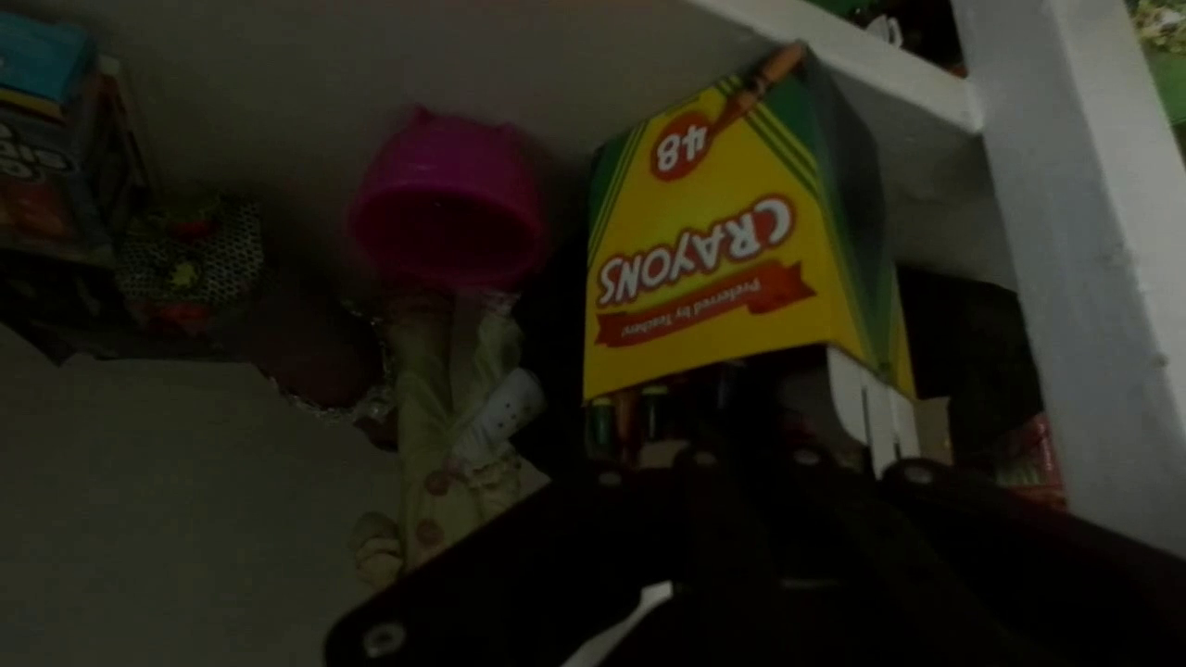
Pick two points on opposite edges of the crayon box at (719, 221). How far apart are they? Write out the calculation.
Real size ≈ 8.1 cm
Edges: (590, 223), (883, 219)
Size in pixels = √((883 − 590)² + (223 − 219)²) = 293 px
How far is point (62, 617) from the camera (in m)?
0.378
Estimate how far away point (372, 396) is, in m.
0.316
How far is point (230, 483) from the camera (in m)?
0.429
